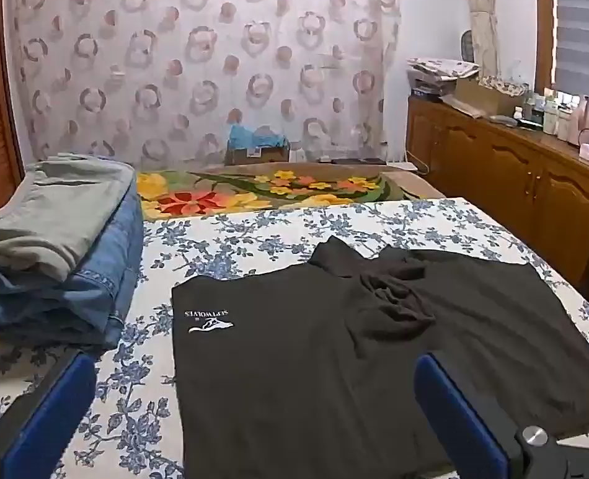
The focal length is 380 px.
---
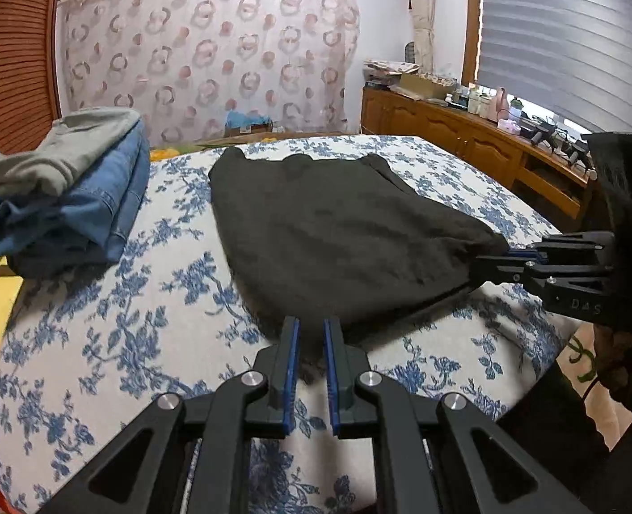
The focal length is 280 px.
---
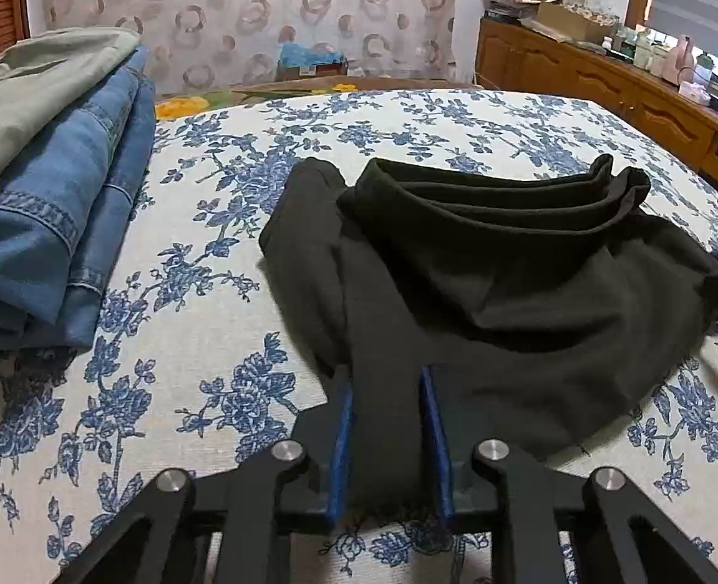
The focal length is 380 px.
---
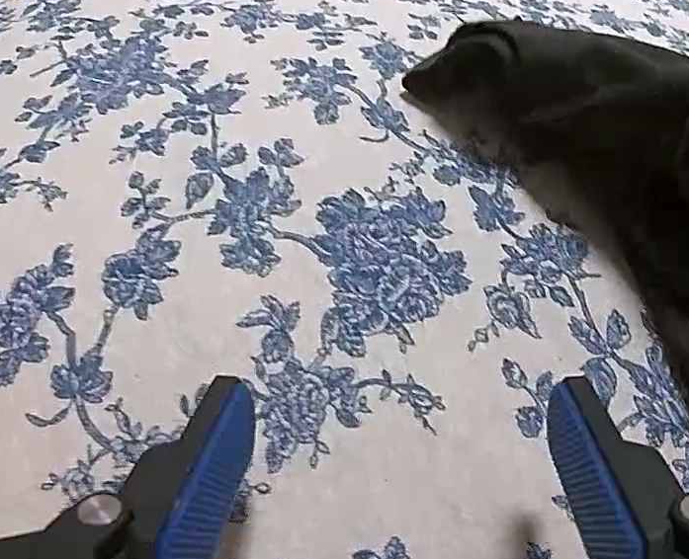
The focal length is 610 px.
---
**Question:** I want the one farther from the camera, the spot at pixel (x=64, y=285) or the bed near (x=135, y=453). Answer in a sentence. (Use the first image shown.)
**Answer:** The spot at pixel (x=64, y=285) is the more distant one.

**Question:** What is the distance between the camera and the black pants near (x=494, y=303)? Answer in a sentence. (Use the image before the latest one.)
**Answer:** It's 0.14 meters away.

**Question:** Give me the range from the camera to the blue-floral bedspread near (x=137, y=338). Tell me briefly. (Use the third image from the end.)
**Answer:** Approximately 0.15 meters.

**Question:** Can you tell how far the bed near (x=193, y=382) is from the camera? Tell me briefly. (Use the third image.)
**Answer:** 0.13 meters.

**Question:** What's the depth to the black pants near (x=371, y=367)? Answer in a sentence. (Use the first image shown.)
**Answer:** It's 0.30 meters away.

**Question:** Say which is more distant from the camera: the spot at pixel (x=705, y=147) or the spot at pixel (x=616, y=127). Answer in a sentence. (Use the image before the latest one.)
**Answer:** The spot at pixel (x=705, y=147) is more distant.

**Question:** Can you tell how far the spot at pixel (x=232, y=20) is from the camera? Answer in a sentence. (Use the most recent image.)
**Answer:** Its depth is about 0.31 meters.

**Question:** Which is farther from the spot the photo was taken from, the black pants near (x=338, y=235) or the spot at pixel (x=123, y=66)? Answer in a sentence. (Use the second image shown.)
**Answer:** The spot at pixel (x=123, y=66) is the more distant one.

